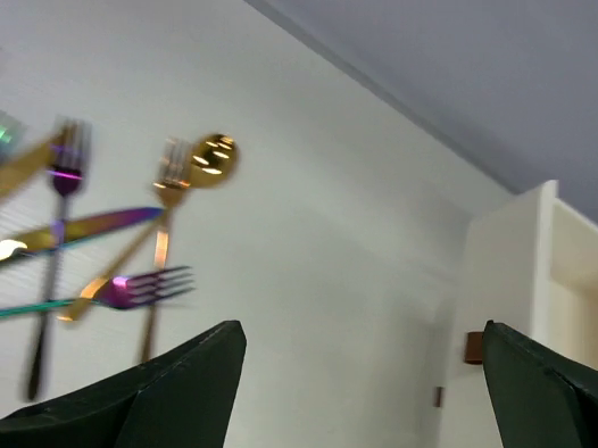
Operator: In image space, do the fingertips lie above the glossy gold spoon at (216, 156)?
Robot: No.
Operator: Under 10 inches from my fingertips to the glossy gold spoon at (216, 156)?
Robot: No.
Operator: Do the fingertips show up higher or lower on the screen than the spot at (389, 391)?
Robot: Higher.
